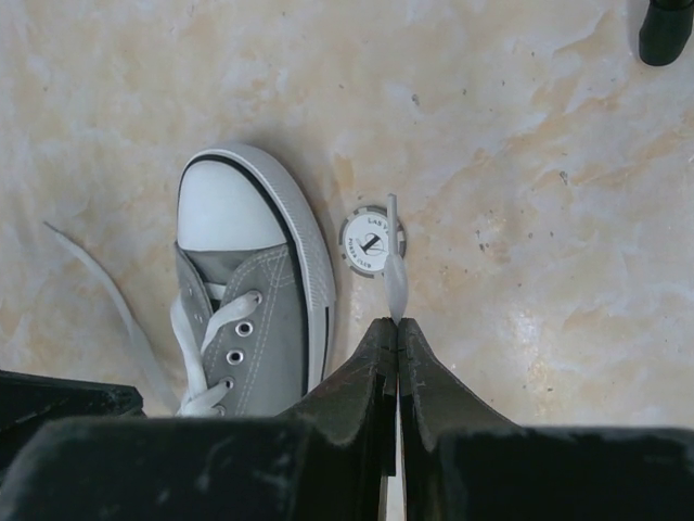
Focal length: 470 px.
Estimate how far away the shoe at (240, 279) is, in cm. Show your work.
Actual span ≈ 8.5 cm
Edge pixels: (178, 279), (332, 279)
Span in the image = 332 - 178 = 154 px
Distance = focal length * actual span / span in the image = 470 * 8.5 / 154 = 25.9 cm
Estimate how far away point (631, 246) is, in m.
0.217
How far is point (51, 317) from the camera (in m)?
0.377
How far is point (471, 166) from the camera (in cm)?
23.8
